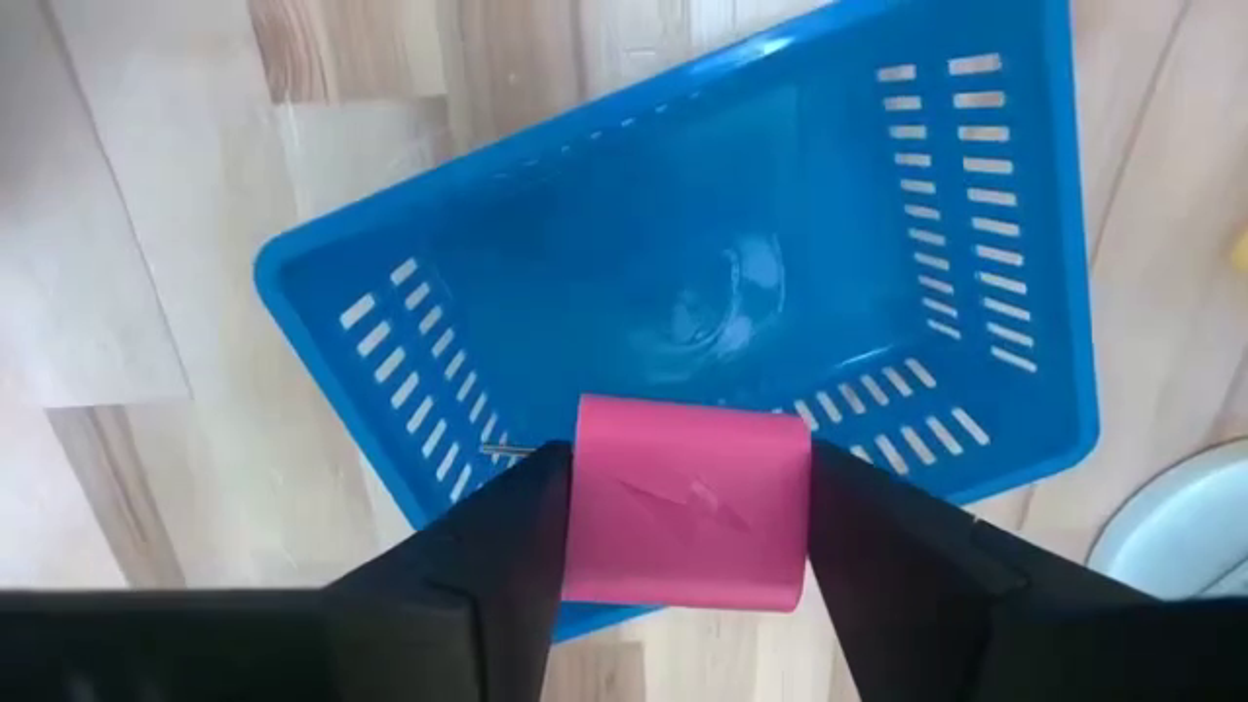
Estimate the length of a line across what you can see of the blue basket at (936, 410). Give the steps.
Real size: about 15.6 cm
Opposite edges: (263, 300), (1084, 239)
Size in pixels = sqrt((1084 - 263)^2 + (300 - 239)^2) = 823 px
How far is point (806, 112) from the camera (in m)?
0.163
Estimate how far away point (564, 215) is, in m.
0.171
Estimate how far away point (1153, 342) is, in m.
0.200
